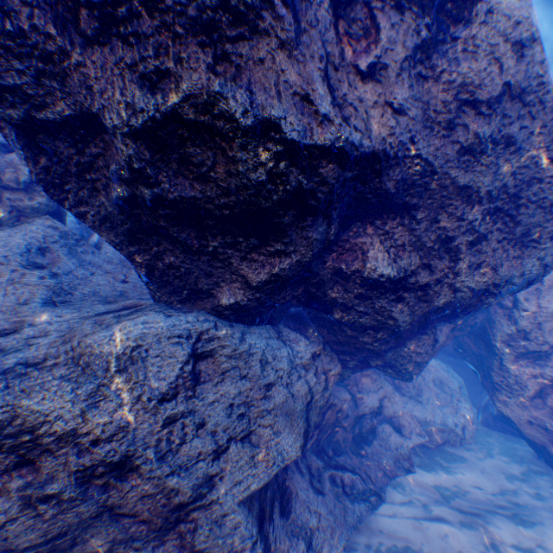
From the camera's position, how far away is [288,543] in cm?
396

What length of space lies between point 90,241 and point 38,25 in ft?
12.9

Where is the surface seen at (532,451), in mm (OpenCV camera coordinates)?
(6446, 4402, 6957)

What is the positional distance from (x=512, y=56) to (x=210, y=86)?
11.3ft

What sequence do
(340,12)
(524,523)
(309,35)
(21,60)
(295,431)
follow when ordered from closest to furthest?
(21,60) < (309,35) < (340,12) < (295,431) < (524,523)

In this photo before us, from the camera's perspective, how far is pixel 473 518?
16.1 ft

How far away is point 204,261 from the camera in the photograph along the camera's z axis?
3266 millimetres

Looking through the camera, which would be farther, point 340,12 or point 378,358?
point 378,358

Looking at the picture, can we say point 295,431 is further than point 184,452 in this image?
Yes

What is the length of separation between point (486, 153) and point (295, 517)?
5.79 metres

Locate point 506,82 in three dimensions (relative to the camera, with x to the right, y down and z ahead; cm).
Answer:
(261, -220, 314)

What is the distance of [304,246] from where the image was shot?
3.24 metres

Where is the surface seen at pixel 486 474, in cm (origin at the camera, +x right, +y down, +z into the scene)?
(459, 435, 606)

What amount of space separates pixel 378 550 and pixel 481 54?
6875mm

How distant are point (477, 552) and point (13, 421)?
6.46 metres

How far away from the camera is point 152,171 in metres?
2.38

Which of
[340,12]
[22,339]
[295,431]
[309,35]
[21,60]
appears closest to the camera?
[21,60]

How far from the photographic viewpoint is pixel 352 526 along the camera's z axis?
187 inches

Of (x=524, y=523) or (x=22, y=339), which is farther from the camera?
(x=524, y=523)

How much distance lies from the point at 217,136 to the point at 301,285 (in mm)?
2256

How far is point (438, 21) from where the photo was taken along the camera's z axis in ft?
10.1

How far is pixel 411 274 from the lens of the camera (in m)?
3.81

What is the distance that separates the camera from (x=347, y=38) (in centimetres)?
277
